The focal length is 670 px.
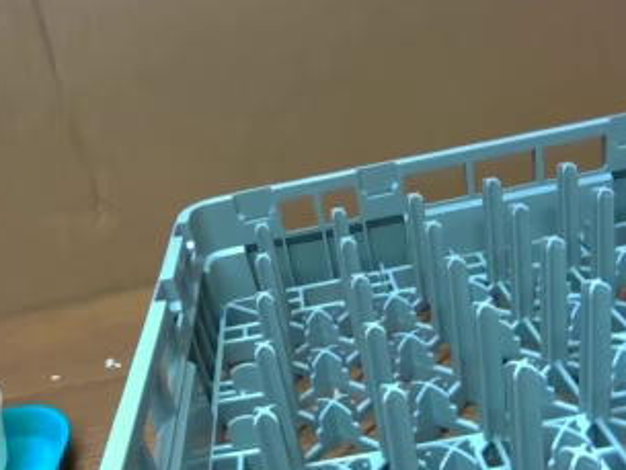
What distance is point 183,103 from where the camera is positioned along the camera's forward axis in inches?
22.63

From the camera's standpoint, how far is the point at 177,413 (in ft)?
1.064

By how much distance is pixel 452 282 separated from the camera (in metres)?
0.365

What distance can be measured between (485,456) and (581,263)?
19.9cm

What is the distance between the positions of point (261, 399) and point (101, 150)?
297 mm

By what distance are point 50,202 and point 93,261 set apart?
0.223 feet

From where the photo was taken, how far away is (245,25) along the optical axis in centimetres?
55.5

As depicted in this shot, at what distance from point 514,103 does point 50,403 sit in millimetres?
454

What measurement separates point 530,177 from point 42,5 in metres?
0.409

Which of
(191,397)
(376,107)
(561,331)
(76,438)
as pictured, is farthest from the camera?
(376,107)

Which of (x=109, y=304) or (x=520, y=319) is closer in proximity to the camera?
(x=520, y=319)

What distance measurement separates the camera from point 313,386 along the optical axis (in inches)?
15.90

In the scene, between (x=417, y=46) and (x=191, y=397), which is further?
(x=417, y=46)

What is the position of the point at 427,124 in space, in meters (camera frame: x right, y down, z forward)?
(0.100, -0.096, 0.598)

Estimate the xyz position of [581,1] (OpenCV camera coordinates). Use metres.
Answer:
(0.219, -0.190, 0.569)

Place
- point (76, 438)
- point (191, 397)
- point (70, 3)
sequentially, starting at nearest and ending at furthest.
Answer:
point (191, 397), point (76, 438), point (70, 3)

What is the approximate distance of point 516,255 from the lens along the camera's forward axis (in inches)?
17.00

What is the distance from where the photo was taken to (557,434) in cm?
32.2

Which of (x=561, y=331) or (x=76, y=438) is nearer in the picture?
(x=561, y=331)

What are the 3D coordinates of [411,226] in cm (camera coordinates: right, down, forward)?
(6.7, -0.5, 46.5)

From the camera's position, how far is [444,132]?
60.1cm

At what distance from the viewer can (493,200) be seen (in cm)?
47.1

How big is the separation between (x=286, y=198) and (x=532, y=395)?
276 mm
